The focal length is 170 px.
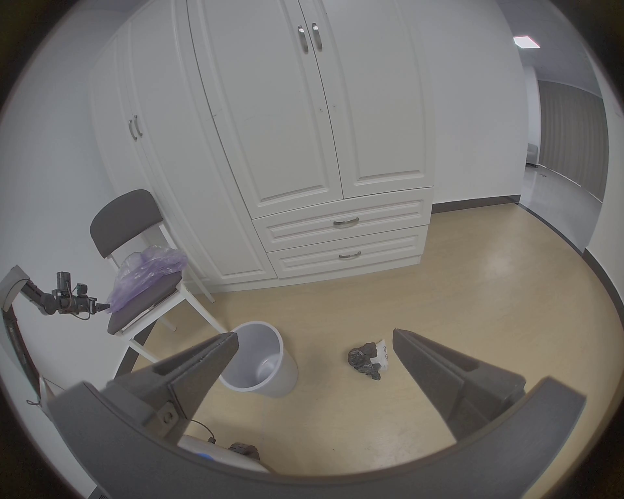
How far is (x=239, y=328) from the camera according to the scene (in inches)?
20.06

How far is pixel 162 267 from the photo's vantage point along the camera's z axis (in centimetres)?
47.1

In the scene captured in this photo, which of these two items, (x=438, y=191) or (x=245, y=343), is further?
(x=438, y=191)

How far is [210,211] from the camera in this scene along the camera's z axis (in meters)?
0.678

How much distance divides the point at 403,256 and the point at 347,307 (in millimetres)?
393

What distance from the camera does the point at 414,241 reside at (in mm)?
751

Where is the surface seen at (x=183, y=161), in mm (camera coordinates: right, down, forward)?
(-530, -363, 536)

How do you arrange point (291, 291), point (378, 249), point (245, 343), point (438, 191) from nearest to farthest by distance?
point (245, 343), point (378, 249), point (291, 291), point (438, 191)

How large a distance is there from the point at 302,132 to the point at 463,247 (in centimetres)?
112.9

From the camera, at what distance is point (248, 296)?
3.136 feet

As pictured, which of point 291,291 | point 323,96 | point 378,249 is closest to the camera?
point 323,96

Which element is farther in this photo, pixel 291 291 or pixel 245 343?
pixel 291 291

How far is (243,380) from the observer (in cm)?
47.0

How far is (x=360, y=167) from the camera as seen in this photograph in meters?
0.570

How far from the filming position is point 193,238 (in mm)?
763

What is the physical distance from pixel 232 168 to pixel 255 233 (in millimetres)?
298

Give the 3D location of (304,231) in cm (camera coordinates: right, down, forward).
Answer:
(-3.2, -8.4, 73.5)

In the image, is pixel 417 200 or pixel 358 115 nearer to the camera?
pixel 358 115

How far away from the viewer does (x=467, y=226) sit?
1.004 metres

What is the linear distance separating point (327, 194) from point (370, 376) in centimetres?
69.6

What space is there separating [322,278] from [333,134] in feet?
2.257

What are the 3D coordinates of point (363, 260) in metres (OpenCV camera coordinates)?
(0.258, 0.050, 0.829)

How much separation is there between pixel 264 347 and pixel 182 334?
2.083ft
